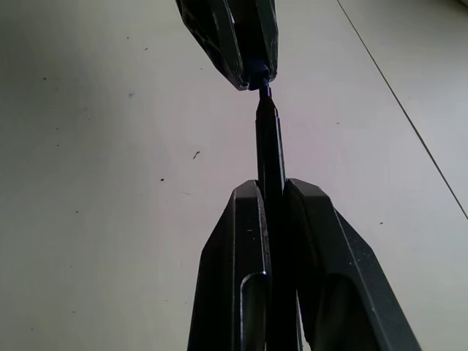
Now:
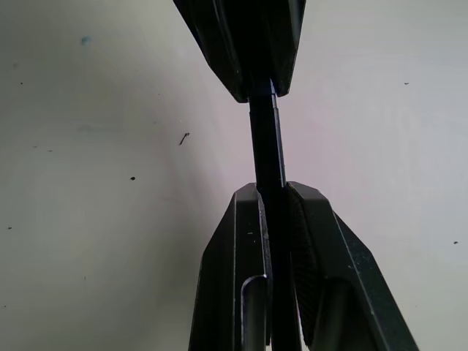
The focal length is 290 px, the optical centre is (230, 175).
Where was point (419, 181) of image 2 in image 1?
[350, 182]
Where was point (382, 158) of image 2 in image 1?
[323, 167]
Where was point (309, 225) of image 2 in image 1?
on the gripper
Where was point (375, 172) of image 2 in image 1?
[319, 176]
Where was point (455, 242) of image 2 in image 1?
[379, 222]
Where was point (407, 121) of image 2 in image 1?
[338, 144]
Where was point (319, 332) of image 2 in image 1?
on the gripper
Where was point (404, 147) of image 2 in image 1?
[337, 160]
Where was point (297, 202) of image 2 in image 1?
on the gripper
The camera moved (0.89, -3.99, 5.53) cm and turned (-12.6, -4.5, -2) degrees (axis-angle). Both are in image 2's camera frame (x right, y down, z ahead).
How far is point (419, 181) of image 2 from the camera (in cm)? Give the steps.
Same point in image 1: (350, 182)
Lens distortion: small
Without the rotation = (350, 182) rotated by (12.6, 4.5, 2) degrees = (381, 121)
Parallax in y = 121 - 181 = -60 px
Pixels from centre = 121 - 175 = -54 px
Depth = (focal length * move down - pixels from centre * move ahead) / parallax = (290 * (-3.99) - (-54) * 5.53) / (-60) = (-1157.1 - (-298.62)) / (-60) = -858.48 / (-60) = 14.3 cm
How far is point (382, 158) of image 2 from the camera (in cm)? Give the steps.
Same point in image 1: (323, 167)
Lens distortion: small
Without the rotation = (323, 167) rotated by (12.6, 4.5, 2) degrees = (354, 104)
Parallax in y = 104 - 158 = -54 px
Pixels from centre = 104 - 175 = -71 px
Depth = (focal length * move down - pixels from centre * move ahead) / parallax = (290 * (-3.99) - (-71) * 5.53) / (-54) = (-1157.1 - (-392.63)) / (-54) = -764.47 / (-54) = 14.2 cm
